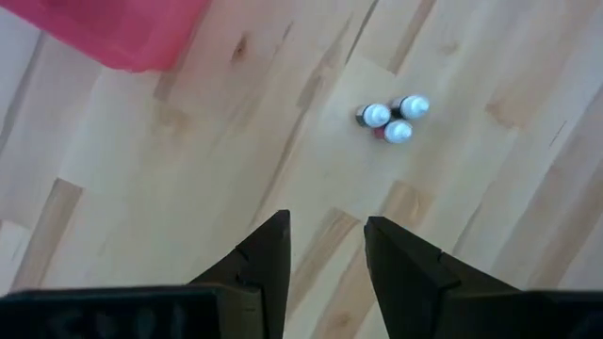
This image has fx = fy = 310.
How far away along the pointing direction is the bottle at (373,114) from the gripper fingertips, in centimetres?
Answer:
13.3 cm
how far up or down should you move the gripper, in its own frame, to line up on the bottle at (373,114), in centimetres?
Answer:
1.8 cm up
What direction, left or right, puts the gripper in line with the bottle at (373,114)?
Answer:
right
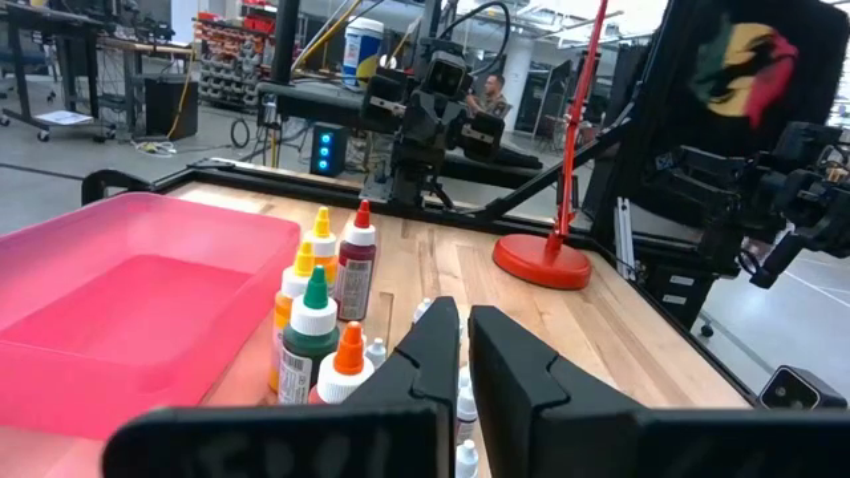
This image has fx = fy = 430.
How far away along the pointing direction is the orange-bodied bottle at (296,274) from the gripper fingertips, in centimetres?
Answer:
17.0 cm
What direction, left or right, puts the gripper in line with the orange-bodied bottle at (296,274)?
Answer:
left
